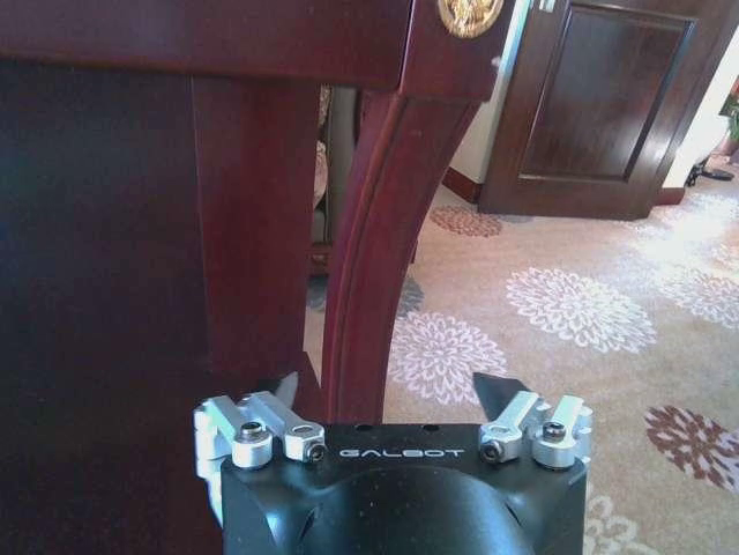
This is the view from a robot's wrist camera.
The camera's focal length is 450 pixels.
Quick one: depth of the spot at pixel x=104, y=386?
78.2 cm

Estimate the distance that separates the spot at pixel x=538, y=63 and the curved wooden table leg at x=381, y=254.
162.9 cm

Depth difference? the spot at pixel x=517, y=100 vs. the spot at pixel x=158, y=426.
100.9 cm

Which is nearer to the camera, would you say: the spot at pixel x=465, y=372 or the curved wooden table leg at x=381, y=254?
the curved wooden table leg at x=381, y=254

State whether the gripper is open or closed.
Open

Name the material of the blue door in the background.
The door is dark brown, not blue; it looks like wood.

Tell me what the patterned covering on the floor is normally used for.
Covering and cushioning the floor

